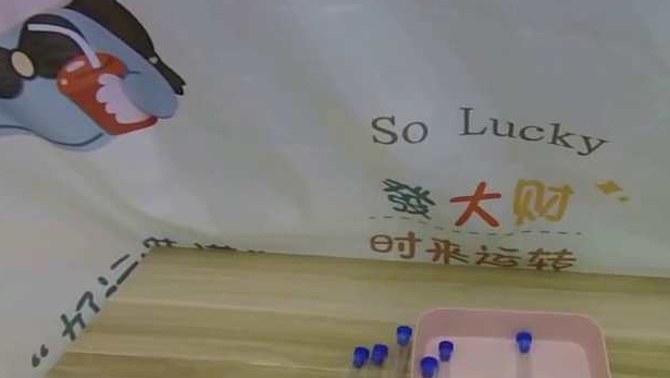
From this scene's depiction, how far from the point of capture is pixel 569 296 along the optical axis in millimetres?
586

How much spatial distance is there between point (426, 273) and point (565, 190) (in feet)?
0.673

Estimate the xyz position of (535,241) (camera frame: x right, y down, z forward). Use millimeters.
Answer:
(223, 64, 600)

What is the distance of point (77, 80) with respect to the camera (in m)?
0.563

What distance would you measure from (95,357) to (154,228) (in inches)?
7.35

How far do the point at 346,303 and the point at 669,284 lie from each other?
0.369 m

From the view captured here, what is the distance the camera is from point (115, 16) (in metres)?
0.517

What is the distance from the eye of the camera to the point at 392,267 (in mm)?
682

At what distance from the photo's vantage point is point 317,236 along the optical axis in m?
0.695

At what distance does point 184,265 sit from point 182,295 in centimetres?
6.1

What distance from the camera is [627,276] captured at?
59.5 cm

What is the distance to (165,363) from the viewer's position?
60.2cm

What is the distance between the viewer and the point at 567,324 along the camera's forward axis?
54.6 cm

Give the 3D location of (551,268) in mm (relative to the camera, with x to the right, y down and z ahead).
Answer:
(259, 105, 638)

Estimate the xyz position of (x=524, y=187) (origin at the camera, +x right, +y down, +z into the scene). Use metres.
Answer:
(0.191, -0.003, 0.554)

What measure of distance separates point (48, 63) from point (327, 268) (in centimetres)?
34.9

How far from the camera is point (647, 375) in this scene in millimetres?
490

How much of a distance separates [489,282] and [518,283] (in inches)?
1.37
